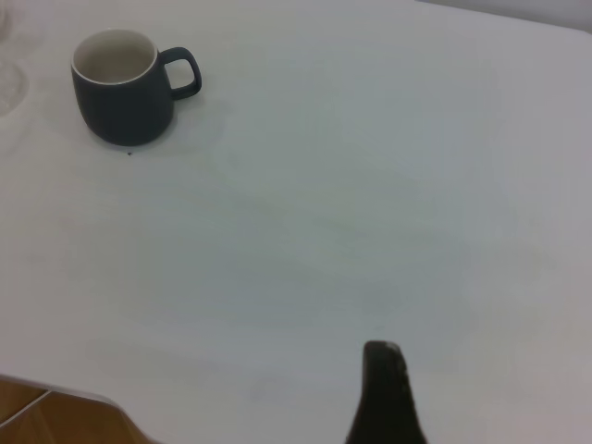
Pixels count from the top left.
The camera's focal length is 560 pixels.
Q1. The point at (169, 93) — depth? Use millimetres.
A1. 587

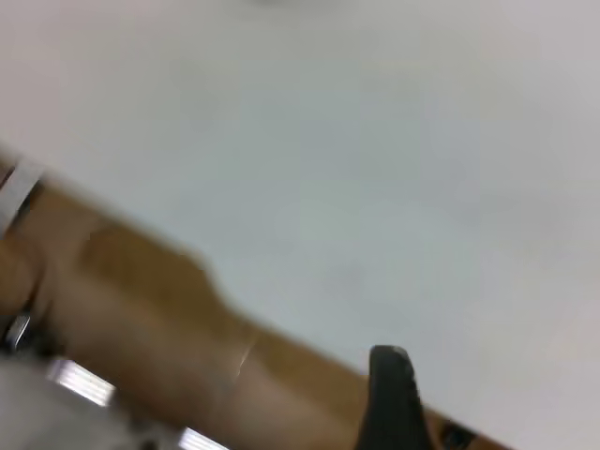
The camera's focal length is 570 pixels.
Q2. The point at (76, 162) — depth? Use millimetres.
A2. 522

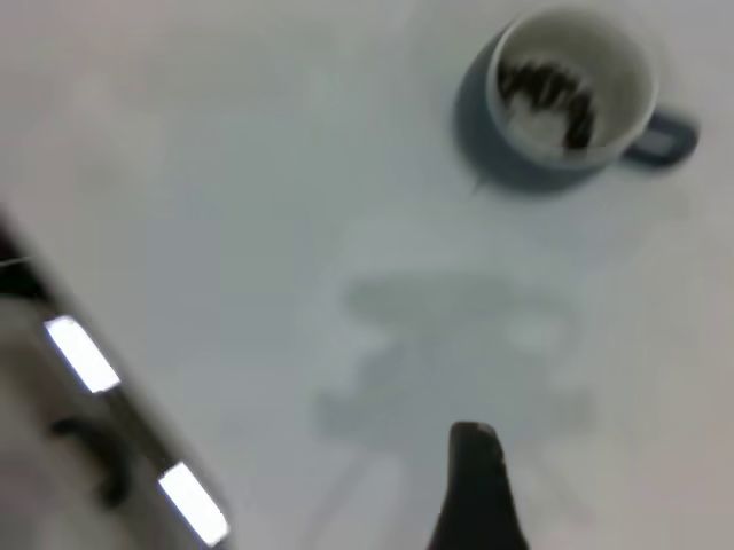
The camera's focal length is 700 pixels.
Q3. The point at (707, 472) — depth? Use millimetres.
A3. 421

